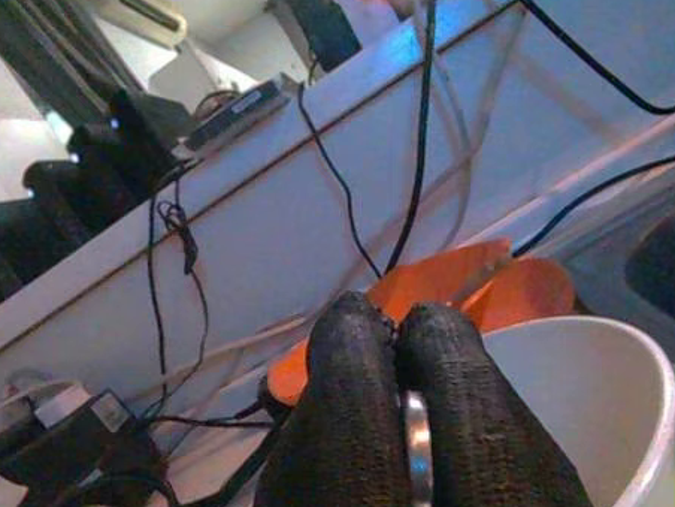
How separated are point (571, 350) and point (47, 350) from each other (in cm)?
57.5

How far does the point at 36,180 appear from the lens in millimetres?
643

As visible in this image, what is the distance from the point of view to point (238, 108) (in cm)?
50.1

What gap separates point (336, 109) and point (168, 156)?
0.182 metres

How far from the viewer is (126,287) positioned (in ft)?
1.955

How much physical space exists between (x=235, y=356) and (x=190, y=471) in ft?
0.376

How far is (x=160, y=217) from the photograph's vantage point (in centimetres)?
56.0

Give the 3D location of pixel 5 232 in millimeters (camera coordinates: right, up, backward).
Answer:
(-356, 22, -652)

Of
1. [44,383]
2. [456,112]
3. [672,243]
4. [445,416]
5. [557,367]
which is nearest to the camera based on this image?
[445,416]

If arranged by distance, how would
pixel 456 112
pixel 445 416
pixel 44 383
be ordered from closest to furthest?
pixel 445 416
pixel 456 112
pixel 44 383

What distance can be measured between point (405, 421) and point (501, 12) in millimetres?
505

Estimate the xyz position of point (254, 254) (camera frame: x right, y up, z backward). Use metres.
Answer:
(-0.077, -0.002, -0.569)

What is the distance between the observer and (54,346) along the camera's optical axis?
625 millimetres

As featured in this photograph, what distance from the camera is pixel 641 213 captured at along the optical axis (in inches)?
18.73

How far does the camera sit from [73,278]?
1.949ft

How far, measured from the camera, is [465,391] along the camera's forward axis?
0.069 metres

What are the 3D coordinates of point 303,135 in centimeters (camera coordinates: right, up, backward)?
(-2.9, 10.3, -53.7)

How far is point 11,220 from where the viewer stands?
0.666m

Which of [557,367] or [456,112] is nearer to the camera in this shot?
[557,367]

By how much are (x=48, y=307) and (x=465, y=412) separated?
2.032 ft

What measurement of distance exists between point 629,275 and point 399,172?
0.692 feet

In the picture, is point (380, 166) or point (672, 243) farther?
point (380, 166)
